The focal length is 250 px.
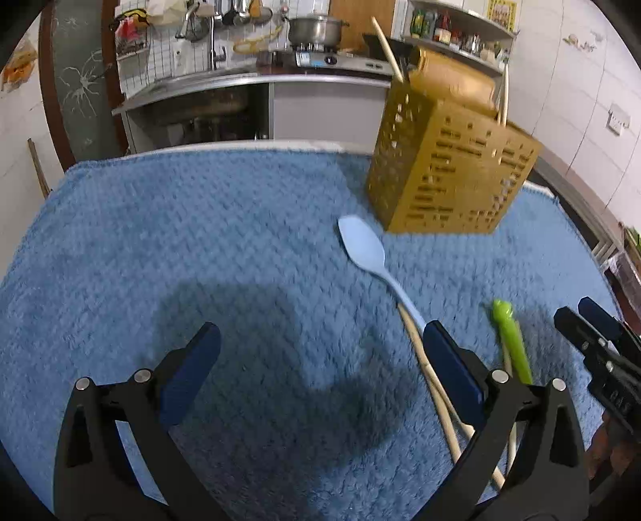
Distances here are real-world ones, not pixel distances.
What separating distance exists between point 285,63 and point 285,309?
1.16 m

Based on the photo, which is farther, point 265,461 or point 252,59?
point 252,59

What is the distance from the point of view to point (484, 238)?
0.786ft

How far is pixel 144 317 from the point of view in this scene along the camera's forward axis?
14.3 cm

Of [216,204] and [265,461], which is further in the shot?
[216,204]

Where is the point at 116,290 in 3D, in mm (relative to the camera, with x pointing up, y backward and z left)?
(-29, -150, 167)

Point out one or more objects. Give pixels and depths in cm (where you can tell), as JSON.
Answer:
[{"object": "light blue spoon", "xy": [363, 244], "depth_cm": 19.9}, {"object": "pot", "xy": [316, 29]}, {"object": "green-handled metal utensil", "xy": [509, 339], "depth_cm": 14.7}, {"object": "sink", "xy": [192, 79], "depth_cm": 74.0}, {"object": "yellow perforated utensil holder", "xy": [453, 168], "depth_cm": 17.1}, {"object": "blue towel", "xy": [200, 241], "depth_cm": 19.2}]

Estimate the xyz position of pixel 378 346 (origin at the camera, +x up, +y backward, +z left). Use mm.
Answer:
(-60, -152, -39)

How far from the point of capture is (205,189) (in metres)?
0.24

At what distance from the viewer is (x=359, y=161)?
0.30 m

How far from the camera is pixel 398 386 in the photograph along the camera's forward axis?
135 mm

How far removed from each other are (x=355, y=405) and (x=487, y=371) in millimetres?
86

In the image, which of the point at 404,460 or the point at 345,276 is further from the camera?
the point at 345,276

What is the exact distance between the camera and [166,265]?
0.17m

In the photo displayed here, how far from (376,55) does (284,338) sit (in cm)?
138.3

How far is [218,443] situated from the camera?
10.1 centimetres

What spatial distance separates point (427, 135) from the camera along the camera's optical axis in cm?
14.6

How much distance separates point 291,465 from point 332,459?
0.02m
